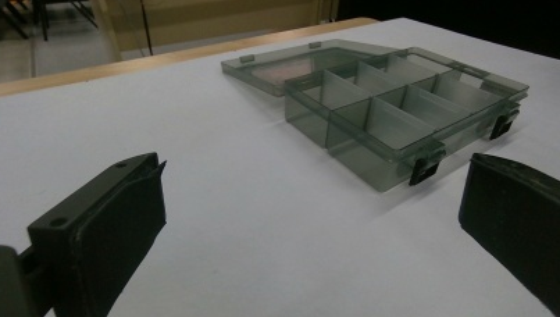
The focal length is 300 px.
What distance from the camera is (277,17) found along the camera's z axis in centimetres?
171.6

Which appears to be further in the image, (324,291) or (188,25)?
(188,25)

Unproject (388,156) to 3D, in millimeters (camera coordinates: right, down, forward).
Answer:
(71, -1, 199)

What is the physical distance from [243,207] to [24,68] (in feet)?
8.242

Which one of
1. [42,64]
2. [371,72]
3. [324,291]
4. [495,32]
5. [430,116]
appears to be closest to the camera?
[324,291]

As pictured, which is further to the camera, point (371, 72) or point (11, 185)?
point (371, 72)

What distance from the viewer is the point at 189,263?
178mm

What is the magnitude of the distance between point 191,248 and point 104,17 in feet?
4.891

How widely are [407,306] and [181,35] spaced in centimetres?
157.0

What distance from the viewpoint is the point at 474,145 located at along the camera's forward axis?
10.89 inches

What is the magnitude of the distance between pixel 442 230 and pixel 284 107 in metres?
0.190

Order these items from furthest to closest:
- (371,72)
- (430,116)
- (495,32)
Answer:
(495,32), (371,72), (430,116)

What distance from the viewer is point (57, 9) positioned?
3.127 metres

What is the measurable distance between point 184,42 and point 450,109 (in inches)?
58.87

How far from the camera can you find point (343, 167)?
0.810 ft

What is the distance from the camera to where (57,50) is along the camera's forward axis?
224.7 centimetres

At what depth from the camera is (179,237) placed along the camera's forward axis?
19.3cm

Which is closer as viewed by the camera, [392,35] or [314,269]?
[314,269]

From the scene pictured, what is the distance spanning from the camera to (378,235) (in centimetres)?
19.6

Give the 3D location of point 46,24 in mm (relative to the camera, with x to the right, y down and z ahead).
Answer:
(-2073, -1192, 2655)

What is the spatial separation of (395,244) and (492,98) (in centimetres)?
17.6

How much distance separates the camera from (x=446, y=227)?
202mm

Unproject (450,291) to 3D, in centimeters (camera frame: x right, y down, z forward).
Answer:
(9.6, 7.4, 16.7)
